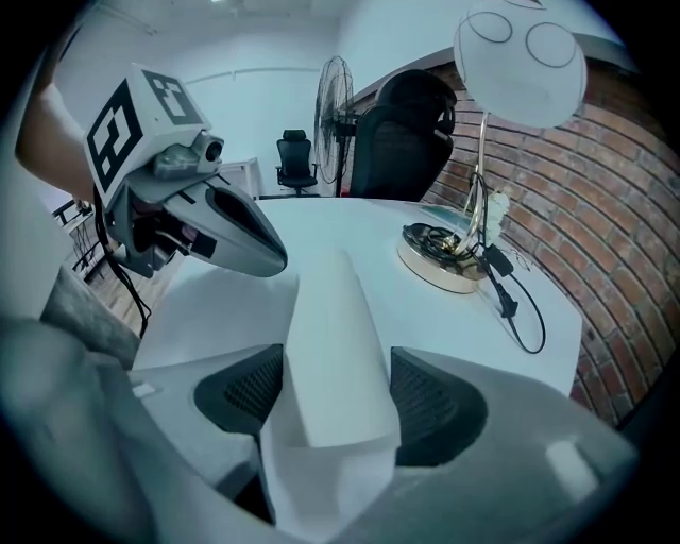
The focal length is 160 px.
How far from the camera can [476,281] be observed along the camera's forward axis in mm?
172

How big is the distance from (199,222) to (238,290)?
0.09m

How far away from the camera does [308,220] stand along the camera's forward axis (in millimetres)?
301

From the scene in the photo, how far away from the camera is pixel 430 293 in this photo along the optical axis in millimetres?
180

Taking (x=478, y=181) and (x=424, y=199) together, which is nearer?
(x=478, y=181)

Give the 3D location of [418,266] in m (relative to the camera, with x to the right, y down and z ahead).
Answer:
(0.101, -0.006, 0.198)

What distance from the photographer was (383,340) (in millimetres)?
132

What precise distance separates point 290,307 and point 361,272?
0.10 meters

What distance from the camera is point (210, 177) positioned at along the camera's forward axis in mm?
109

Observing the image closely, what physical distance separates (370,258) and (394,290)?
0.203 feet

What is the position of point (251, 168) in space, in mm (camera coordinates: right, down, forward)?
(-1291, -1486, 1929)

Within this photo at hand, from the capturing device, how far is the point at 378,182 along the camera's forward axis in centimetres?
45.6

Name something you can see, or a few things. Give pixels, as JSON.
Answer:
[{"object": "white glasses case", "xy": [334, 341]}]

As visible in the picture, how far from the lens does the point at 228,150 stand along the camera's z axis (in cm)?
180.8

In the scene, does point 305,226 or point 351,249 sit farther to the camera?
point 305,226

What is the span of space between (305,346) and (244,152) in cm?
294.4

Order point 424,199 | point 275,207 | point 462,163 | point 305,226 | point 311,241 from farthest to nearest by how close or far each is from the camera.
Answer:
point 424,199
point 462,163
point 275,207
point 305,226
point 311,241

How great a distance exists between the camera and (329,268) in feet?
0.63
